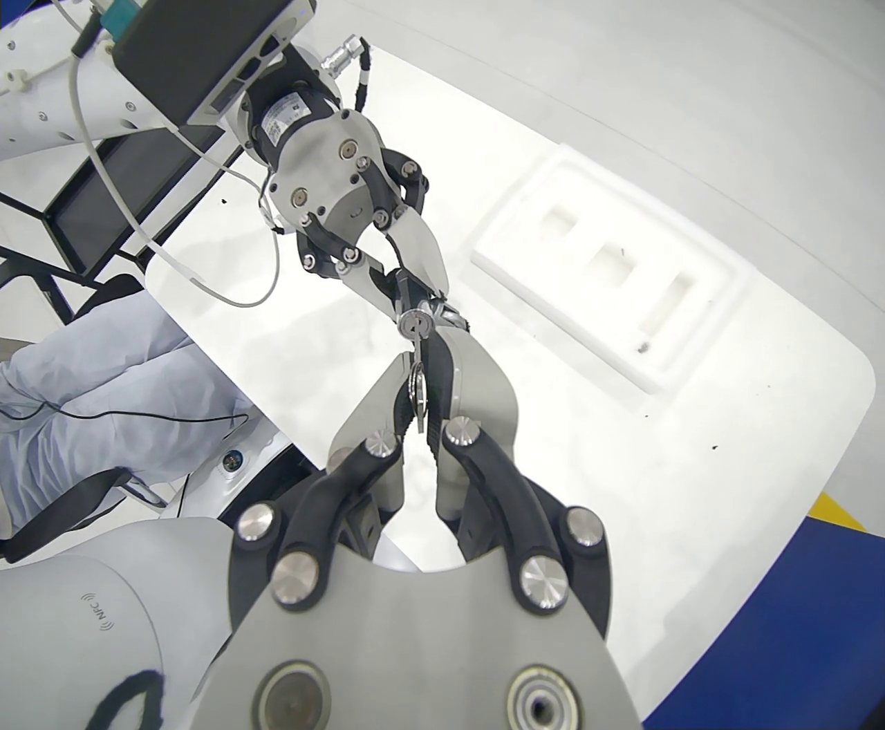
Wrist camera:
Please work out how wide the white foam tray is. Answer in centimeters. A rough figure will do. -> The estimated width of the white foam tray is 22 centimetres.
I need the length of the white foam tray. Answer in centimeters. A rough figure will do. -> The physical length of the white foam tray comes to roughly 33 centimetres.
